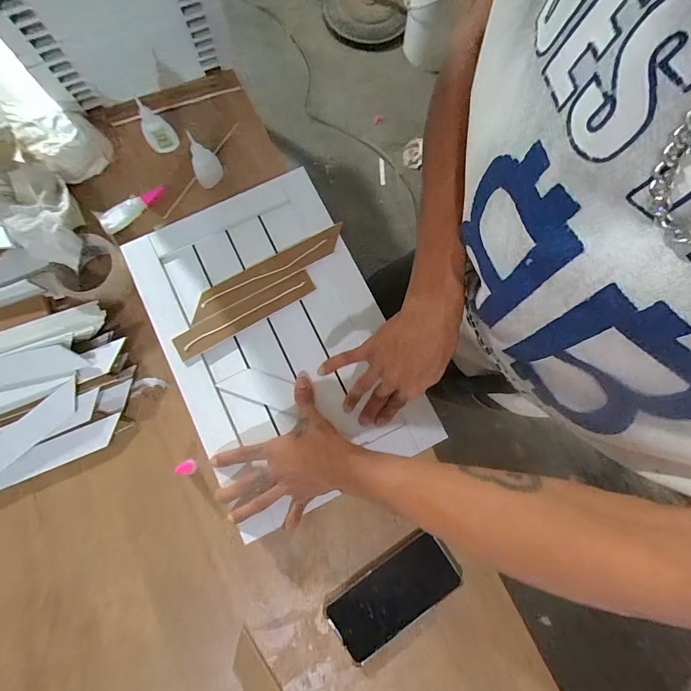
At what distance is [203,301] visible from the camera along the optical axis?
1.567 feet

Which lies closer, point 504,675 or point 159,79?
point 504,675

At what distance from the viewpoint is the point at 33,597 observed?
458mm

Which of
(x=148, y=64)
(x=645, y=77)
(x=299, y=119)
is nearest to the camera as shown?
(x=645, y=77)

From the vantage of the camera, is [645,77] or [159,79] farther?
[159,79]

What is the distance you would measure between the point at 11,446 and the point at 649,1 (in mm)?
671

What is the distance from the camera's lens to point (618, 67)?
0.14 metres

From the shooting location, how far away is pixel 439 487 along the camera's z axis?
294 mm

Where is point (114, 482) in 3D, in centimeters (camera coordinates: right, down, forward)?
(-30.7, 18.1, 48.1)

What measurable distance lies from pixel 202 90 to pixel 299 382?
19.83 inches

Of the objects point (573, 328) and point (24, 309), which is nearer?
point (573, 328)

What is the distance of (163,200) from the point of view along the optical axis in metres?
0.55

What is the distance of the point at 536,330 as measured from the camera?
0.785ft

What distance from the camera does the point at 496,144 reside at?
0.22 metres

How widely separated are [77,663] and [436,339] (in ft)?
1.89

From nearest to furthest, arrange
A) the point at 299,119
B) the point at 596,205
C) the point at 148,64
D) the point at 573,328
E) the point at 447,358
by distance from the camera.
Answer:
the point at 596,205, the point at 573,328, the point at 447,358, the point at 148,64, the point at 299,119

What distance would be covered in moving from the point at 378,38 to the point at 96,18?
69.20 inches

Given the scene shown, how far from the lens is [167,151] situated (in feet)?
1.84

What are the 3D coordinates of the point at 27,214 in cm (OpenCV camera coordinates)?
(-40.0, -16.4, 45.6)

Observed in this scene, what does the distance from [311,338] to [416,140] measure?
4.839 ft

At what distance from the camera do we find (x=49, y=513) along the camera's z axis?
47.1 cm

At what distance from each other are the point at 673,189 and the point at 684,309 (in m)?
0.05

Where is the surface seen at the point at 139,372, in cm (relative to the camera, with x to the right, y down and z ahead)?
(-28.8, 3.7, 50.6)
